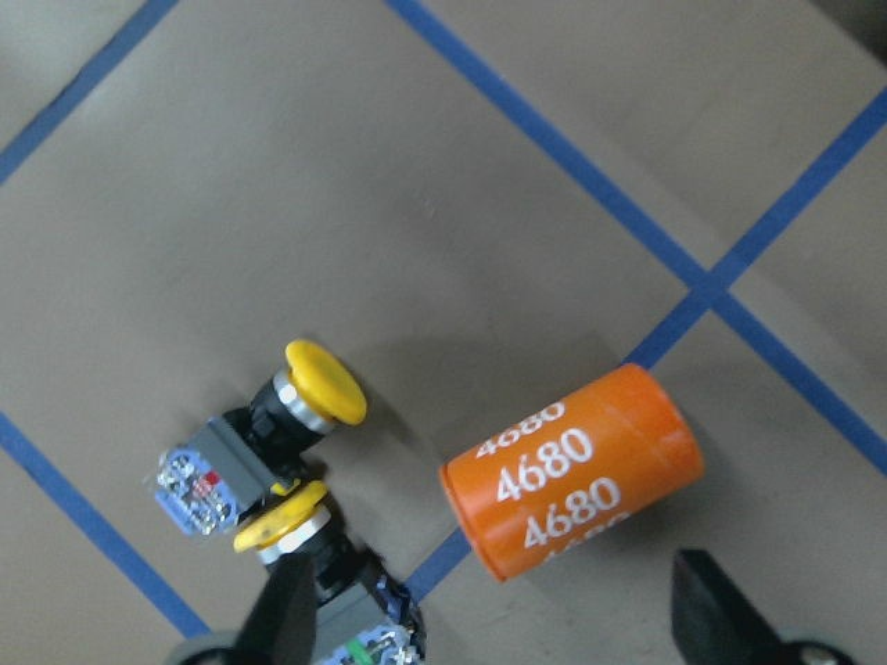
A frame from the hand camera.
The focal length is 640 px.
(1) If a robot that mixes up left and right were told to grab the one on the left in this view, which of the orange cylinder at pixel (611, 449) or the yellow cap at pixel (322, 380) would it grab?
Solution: the orange cylinder
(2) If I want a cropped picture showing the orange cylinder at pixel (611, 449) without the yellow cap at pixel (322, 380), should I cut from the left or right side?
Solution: left
